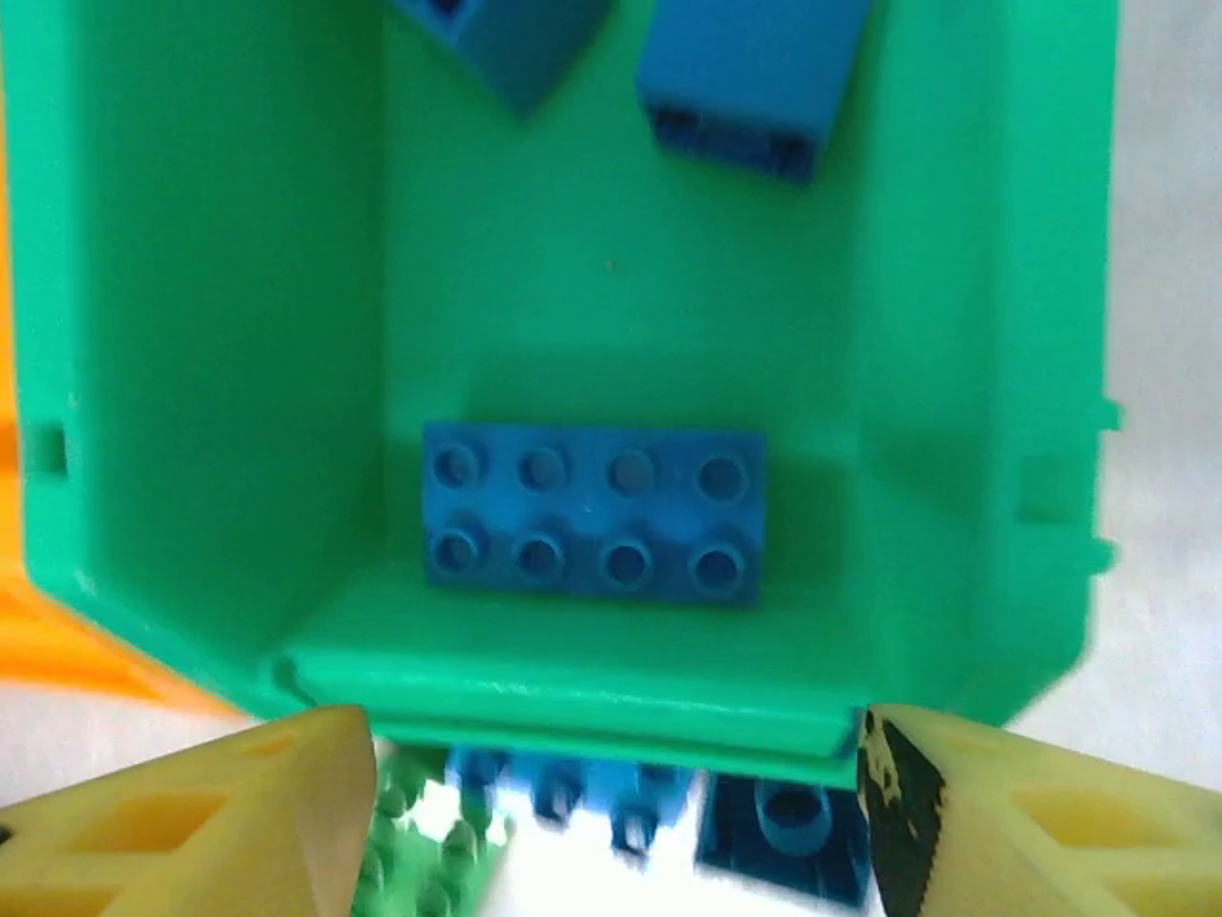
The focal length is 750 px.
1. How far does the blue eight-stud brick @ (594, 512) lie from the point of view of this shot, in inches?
5.4 in
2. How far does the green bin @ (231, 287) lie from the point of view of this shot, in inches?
4.5 in
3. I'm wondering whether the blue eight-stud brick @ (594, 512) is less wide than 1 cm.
no
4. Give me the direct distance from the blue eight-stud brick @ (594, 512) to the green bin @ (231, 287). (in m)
0.070 m
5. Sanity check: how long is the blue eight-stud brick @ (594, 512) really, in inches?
2.5 in
